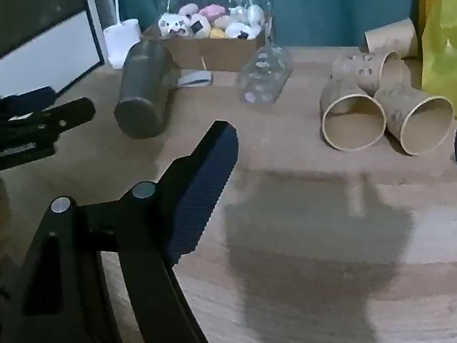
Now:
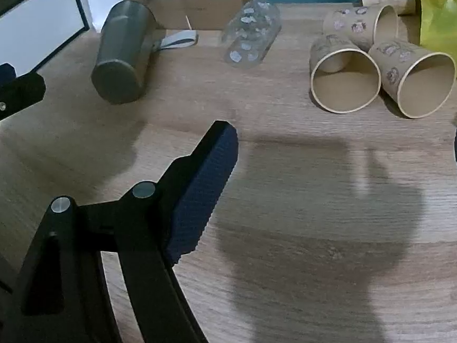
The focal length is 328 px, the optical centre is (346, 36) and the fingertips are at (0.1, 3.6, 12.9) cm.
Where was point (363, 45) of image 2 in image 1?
[370, 89]
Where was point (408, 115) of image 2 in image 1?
[410, 153]
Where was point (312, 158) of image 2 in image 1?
[324, 189]
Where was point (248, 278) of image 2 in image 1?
[267, 294]
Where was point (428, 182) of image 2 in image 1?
[429, 210]
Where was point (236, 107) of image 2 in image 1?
[252, 143]
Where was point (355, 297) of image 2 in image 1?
[364, 310]
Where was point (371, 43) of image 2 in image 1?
[376, 87]
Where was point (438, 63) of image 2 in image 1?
[437, 105]
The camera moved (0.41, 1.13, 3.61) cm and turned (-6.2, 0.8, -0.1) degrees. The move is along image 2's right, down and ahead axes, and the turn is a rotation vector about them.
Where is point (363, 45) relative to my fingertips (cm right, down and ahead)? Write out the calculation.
Match in image 1: (370, 89)
Lens distortion: small
Corrected for the turn = (370, 89) rotated by (6.2, -0.8, 0.1) degrees = (365, 53)
Disparity in y = 53 − 45 = 8 px, too small to triangulate
Estimated depth ≈ 38.6 cm
Right of the camera = (x − centre x) × depth / focal length = (363 − 346) × 38.6 / 328 = 2.0 cm
Down from the camera = (y − centre y) × depth / focal length = (45 − 36) × 38.6 / 328 = 1.1 cm
From the fingertips = (right, down, depth) − fingertips = (2.0, 1.1, 38.6) − (0.1, 3.6, 12.9) = (1.9, -2.5, 25.7) cm
Between the fingers? no
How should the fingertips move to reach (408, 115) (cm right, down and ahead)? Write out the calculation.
Match in image 1: (410, 153)
Lens distortion: small
Corrected for the turn = (410, 153) rotated by (6.2, -0.8, 0.1) degrees = (403, 114)
Disparity in x = 403 − 408 = -5 px, too small to triangulate
Estimated depth ≈ 31.3 cm
Right of the camera ≈ 6.1 cm
Down from the camera ≈ 7.8 cm
From the fingertips = (right, down, depth) − fingertips = (6.1, 7.8, 31.3) − (0.1, 3.6, 12.9) = (6.0, 4.2, 18.4) cm
Between the fingers? no
